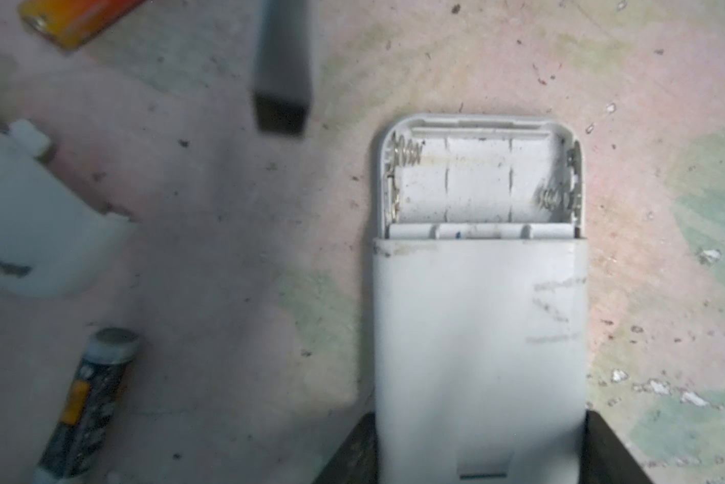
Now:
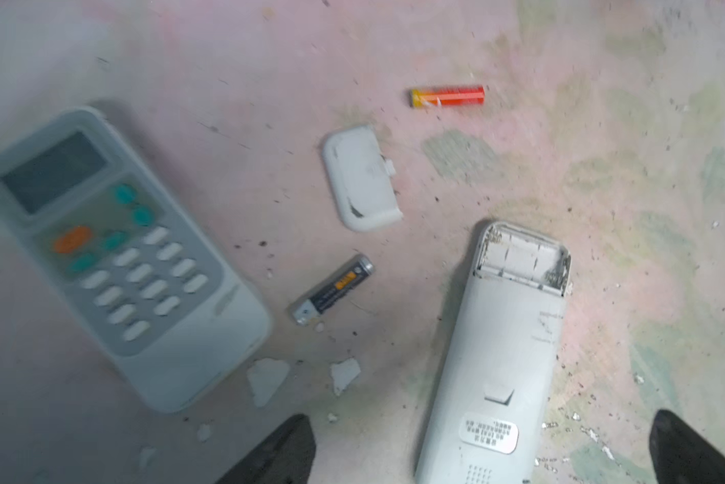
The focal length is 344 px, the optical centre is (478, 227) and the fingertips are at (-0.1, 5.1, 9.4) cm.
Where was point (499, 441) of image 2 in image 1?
out of view
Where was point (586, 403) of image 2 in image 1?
[627, 345]
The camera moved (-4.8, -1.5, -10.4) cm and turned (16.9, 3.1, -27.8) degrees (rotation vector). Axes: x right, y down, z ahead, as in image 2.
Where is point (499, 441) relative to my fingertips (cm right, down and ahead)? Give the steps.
In image 1: out of view, so can't triangulate
Estimated depth ≈ 16.5 cm
Right of the camera ≈ 1.1 cm
Down from the camera ≈ 9.5 cm
From the fingertips = (right, down, depth) - fingertips = (1.1, 9.5, 16.5) - (-0.1, 5.1, 9.4) = (1.2, 4.4, 7.1) cm
Would closing now pinch that exact spot? no
